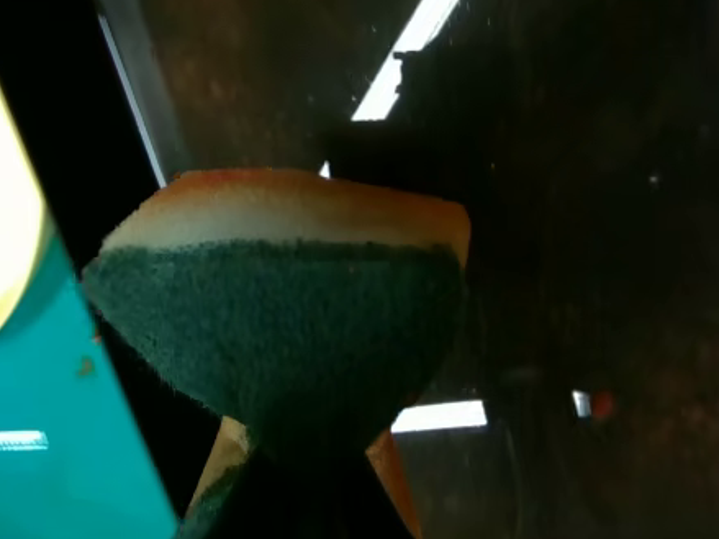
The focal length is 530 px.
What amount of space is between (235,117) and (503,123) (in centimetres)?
7.3

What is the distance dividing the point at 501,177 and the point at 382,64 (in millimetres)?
43

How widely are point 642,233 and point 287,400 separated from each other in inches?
4.38

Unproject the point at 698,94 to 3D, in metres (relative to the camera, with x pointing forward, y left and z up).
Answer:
(0.131, -0.079, 0.041)

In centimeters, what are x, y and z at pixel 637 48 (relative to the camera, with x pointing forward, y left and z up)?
(13.0, -6.5, 5.2)

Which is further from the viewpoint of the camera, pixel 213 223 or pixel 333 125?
pixel 333 125

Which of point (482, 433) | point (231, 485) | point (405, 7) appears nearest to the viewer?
point (231, 485)

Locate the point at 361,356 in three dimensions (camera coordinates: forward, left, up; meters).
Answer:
(0.074, 0.000, -0.012)

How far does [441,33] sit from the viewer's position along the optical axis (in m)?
0.13

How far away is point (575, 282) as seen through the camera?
0.493 ft

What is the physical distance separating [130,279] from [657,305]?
13.5 cm

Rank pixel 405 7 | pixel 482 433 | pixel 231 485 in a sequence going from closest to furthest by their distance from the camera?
1. pixel 231 485
2. pixel 405 7
3. pixel 482 433

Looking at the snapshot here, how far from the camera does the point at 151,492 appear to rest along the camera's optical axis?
202mm

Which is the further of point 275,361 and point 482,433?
point 482,433

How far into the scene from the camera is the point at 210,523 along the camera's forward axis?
2.36 inches

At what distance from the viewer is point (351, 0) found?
13.5 cm

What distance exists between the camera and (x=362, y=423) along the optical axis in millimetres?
76

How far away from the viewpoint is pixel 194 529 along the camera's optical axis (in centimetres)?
5.9

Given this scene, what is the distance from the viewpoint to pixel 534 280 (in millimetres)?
152

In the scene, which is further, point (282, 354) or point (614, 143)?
point (614, 143)

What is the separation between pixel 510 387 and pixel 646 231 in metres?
0.06

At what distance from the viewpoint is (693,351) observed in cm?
15.2

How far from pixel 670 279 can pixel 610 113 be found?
0.152 ft
